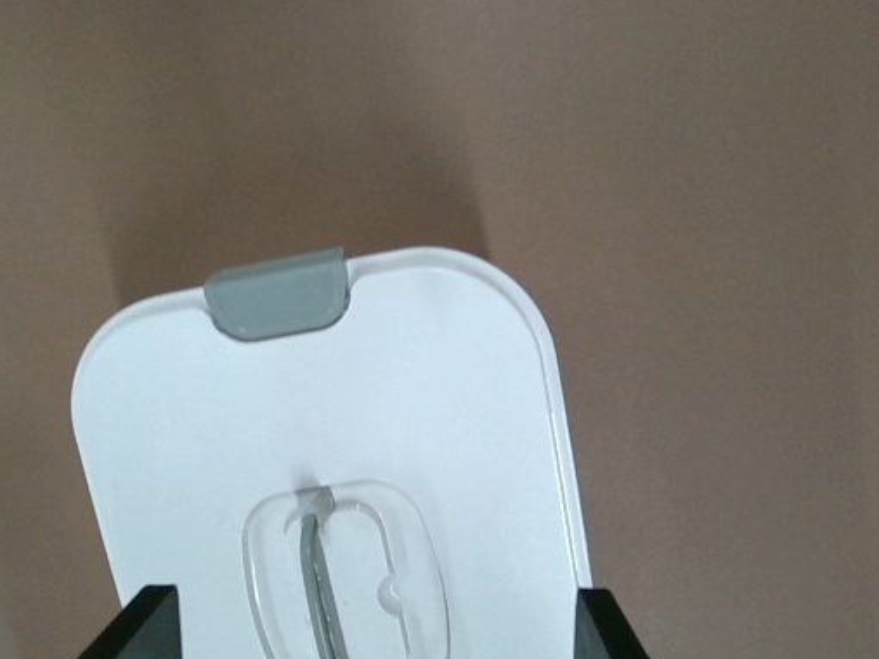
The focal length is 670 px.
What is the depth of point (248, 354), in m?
0.308
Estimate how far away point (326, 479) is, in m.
0.322
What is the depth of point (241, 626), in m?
0.343
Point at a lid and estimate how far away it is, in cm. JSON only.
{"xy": [323, 439], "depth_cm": 31.7}
